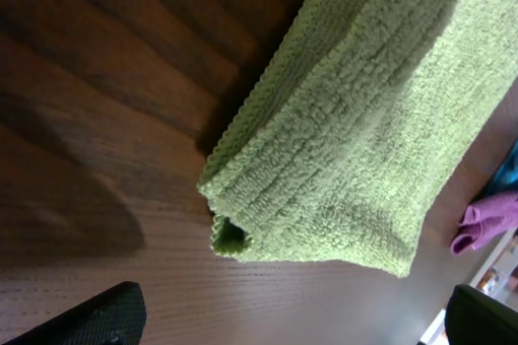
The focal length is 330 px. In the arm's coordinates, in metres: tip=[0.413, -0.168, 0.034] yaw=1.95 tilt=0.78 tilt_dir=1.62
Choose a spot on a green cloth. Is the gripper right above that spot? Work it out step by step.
Green cloth: at (378, 92)
Spot straight below the gripper: (243, 254)
Gap right in the picture ≈ 0.044 m
Gap up in the picture ≈ 0.046 m
Picture right, in the arm's axes = (cos(yaw), sin(yaw)) = (cos(1.95), sin(1.95)) = (-0.370, 0.929)
Picture up, in the arm's axes = (-sin(yaw), cos(yaw)) = (-0.929, -0.370)
Move = gap right * picture right + gap up * picture up = 0.044 * (-0.370, 0.929) + 0.046 * (-0.929, -0.370) = (-0.059, 0.024) m
Target = tip + move = (0.413, -0.168) + (-0.059, 0.024) = (0.354, -0.144) m
Length of the move = sqrt((-0.059)^2 + 0.024^2) = 0.064 m
Lined up (within 0.02 m)? 0.064 >= 0.02, so no
